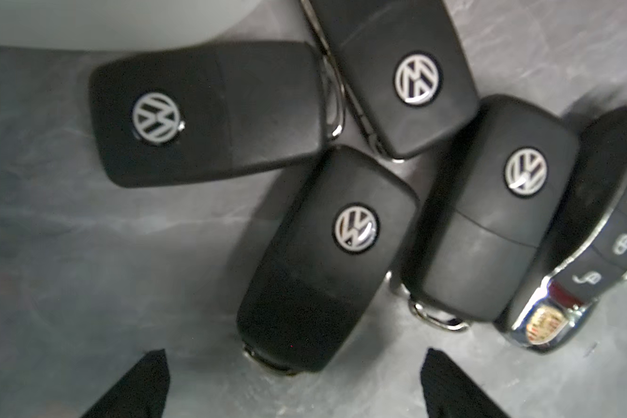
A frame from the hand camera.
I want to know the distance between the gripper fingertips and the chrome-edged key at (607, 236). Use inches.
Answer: 3.8 inches.
